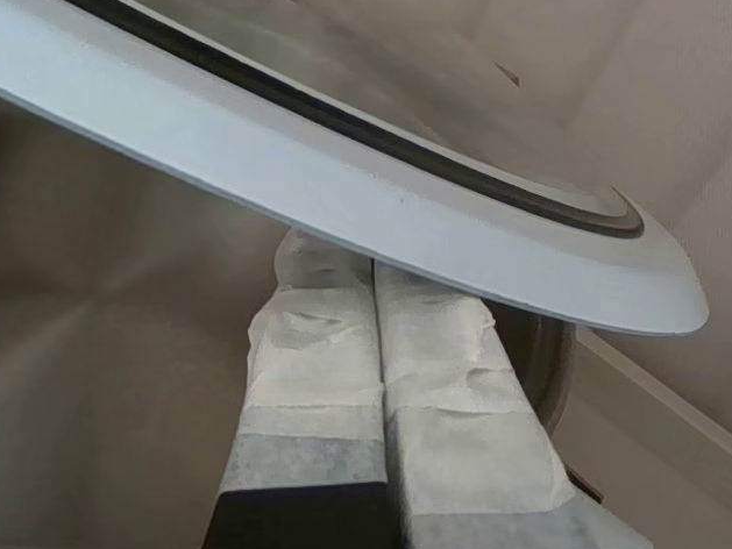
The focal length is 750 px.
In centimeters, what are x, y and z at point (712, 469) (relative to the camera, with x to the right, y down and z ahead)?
(17.4, 9.8, 39.9)

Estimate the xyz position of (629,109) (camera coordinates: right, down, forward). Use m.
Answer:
(0.136, -0.086, 0.397)

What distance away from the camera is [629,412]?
0.420m

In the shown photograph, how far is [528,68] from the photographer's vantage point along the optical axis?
42.3 cm

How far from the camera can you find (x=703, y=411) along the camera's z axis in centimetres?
41.1

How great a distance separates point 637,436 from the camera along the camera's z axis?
417mm

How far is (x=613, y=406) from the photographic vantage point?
16.70 inches

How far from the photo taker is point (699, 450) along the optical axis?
40.2 centimetres

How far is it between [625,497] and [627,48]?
8.92 inches

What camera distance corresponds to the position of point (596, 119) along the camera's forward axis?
407mm

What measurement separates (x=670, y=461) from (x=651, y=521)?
0.045 metres

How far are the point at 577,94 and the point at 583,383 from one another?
6.28 inches

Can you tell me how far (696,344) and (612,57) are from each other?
0.156 m

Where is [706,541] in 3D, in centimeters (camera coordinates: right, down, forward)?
(16.1, 12.7, 37.6)

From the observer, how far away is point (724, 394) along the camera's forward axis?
40.3 cm

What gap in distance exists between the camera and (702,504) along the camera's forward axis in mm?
395
